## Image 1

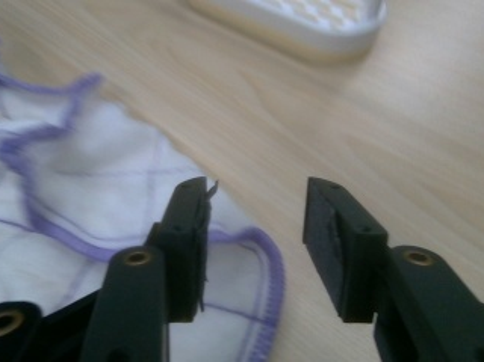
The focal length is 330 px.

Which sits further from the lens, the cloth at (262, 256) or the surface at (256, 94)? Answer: surface at (256, 94)
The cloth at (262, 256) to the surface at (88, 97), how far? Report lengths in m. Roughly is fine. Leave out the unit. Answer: 0.16
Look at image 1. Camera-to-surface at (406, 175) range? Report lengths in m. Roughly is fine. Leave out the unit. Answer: 0.19
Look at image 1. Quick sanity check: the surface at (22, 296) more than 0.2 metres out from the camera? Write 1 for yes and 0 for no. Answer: 0
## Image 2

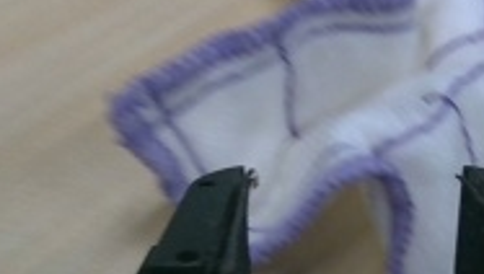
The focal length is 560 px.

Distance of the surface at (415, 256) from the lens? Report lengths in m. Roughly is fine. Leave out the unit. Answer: 0.13
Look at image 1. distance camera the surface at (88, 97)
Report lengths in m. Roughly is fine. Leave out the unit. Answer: 0.21
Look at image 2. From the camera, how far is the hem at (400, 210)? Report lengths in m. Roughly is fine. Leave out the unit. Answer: 0.13
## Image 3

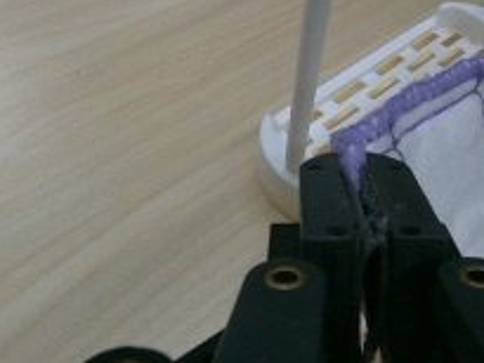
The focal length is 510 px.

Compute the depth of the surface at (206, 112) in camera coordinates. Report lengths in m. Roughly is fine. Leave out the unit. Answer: 0.26
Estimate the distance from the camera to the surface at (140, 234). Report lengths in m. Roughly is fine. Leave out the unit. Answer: 0.22
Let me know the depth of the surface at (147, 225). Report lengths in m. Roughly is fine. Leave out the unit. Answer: 0.22
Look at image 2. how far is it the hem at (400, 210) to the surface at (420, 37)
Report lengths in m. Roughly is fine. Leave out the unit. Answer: 0.06
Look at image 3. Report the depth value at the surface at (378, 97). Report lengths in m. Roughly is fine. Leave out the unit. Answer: 0.25
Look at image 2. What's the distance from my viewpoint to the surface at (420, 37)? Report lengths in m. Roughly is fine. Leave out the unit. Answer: 0.16
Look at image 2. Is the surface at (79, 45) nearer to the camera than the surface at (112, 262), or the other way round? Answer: surface at (112, 262)
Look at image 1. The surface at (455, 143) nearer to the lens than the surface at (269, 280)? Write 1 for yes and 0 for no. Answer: 0
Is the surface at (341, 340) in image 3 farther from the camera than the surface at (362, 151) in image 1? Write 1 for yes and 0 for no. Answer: 0
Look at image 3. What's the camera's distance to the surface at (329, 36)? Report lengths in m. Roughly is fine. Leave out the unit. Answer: 0.29
